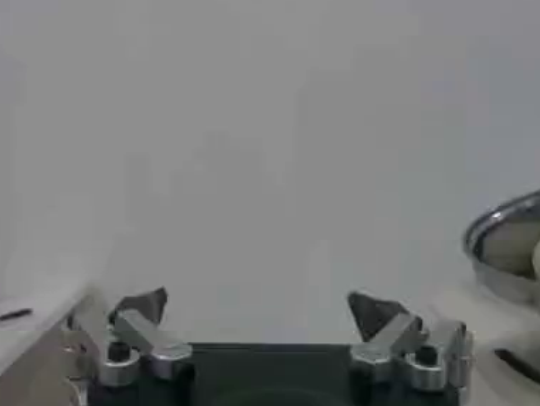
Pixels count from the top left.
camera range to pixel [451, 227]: 0.704 metres.
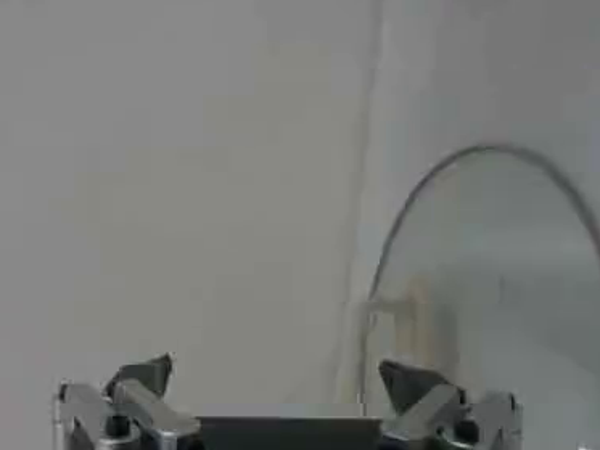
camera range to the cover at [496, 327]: 0.309 metres.
